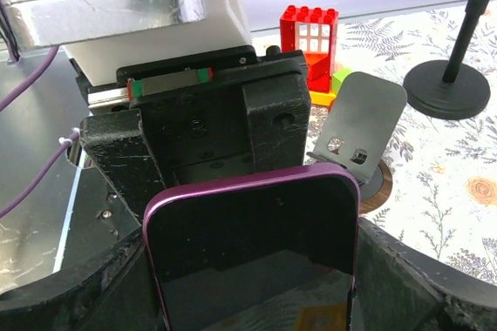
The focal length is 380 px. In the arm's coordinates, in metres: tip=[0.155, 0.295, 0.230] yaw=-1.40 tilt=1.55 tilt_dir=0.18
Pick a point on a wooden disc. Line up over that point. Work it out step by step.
Wooden disc: at (374, 201)
Going straight down, the gripper lands at: (259, 225)
Error right in the picture ≈ 0.102 m
Error up in the picture ≈ 0.163 m
Picture right, in the arm's axes = (cos(yaw), sin(yaw)) = (cos(-1.40), sin(-1.40)) = (0.170, -0.985)
Picture up, in the arm's axes = (-sin(yaw), cos(yaw)) = (0.985, 0.170)
Move = error right * picture right + error up * picture up = 0.102 * (0.170, -0.985) + 0.163 * (0.985, 0.170) = (0.178, -0.073) m
Target = tip + move = (0.155, 0.295) + (0.178, -0.073) = (0.333, 0.222) m
Length of the move = sqrt(0.178^2 + (-0.073)^2) = 0.192 m
Lined up before moving (within 0.02 m)? 0.192 >= 0.02, so no
